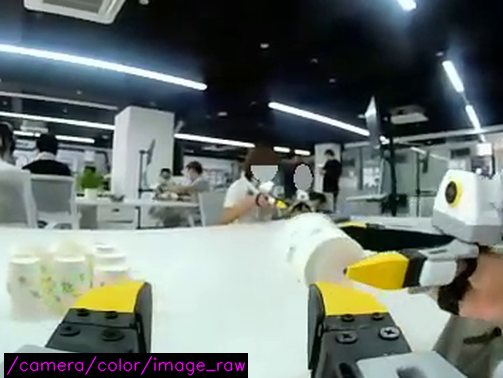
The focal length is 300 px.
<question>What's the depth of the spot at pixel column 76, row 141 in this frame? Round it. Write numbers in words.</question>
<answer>Five hundred fifteen centimetres.</answer>
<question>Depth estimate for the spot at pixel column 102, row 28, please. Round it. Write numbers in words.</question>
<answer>Two hundred eighty-six centimetres.</answer>
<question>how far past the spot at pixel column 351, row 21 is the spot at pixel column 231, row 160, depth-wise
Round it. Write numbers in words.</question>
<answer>Two hundred sixty-nine centimetres.</answer>
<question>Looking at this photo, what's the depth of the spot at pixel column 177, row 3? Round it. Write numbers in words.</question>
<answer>Two hundred fifty-eight centimetres.</answer>
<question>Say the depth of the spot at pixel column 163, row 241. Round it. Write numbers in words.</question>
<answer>One hundred four centimetres.</answer>
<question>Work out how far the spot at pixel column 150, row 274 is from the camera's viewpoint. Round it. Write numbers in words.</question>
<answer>Sixty-four centimetres.</answer>
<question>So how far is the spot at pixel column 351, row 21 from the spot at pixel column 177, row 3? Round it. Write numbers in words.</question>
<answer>One hundred ninety-one centimetres.</answer>
